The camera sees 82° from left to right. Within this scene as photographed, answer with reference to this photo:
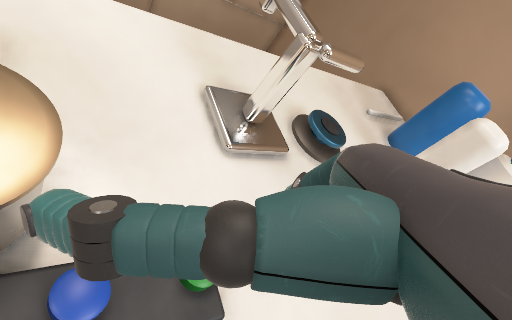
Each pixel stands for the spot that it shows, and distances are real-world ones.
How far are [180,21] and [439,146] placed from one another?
3.651 ft

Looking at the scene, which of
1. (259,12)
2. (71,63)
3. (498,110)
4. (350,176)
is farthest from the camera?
(259,12)

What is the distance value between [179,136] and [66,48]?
0.182 m

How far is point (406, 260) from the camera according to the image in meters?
0.064

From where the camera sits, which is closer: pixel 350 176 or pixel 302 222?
pixel 302 222

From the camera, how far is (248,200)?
0.407 m

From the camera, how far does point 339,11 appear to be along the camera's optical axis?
1.215 m

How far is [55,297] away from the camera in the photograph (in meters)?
0.207

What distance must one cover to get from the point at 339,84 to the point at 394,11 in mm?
424

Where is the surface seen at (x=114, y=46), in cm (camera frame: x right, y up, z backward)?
(-20.8, 16.7, -43.6)

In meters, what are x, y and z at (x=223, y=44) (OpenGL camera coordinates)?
(-0.068, 0.242, -0.619)

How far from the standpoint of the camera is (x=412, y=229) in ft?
0.220

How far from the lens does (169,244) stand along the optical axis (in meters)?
0.072

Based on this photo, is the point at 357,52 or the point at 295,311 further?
the point at 357,52

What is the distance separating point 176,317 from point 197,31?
0.519 meters

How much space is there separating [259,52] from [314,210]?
673 mm

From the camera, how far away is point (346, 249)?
0.068 meters

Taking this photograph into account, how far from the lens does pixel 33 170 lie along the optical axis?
0.610 ft

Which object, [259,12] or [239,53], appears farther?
[259,12]

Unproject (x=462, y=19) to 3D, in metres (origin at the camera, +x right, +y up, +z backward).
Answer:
(0.612, 0.417, -0.878)

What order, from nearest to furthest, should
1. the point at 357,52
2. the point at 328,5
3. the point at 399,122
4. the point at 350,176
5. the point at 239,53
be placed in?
1. the point at 350,176
2. the point at 239,53
3. the point at 399,122
4. the point at 357,52
5. the point at 328,5

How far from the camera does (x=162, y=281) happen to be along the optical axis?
10.50 inches

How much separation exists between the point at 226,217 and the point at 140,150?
0.315m
